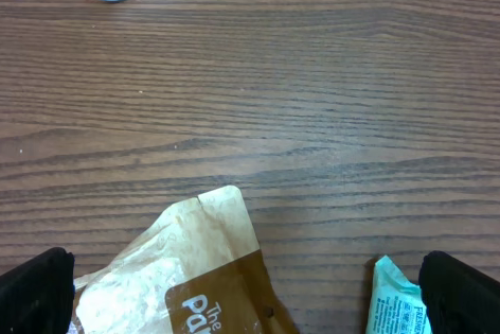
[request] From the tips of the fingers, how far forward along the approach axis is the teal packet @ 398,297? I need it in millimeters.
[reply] 57mm
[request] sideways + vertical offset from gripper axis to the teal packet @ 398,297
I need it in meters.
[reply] 0.074m to the right; 0.077m down
